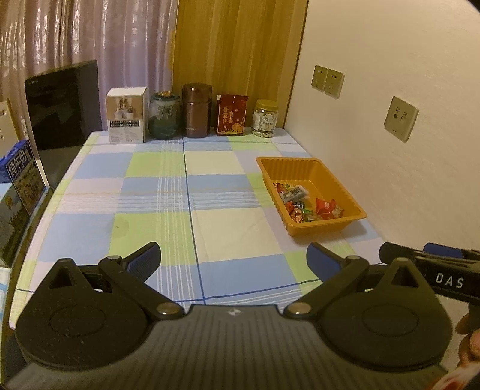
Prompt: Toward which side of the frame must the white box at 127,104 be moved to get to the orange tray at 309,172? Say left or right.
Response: right

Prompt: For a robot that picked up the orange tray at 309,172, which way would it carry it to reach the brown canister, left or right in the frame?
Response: left

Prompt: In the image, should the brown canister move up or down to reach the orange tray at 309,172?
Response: down

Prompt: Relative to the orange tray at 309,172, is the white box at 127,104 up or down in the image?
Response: up

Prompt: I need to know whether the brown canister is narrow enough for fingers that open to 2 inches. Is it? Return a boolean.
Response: False

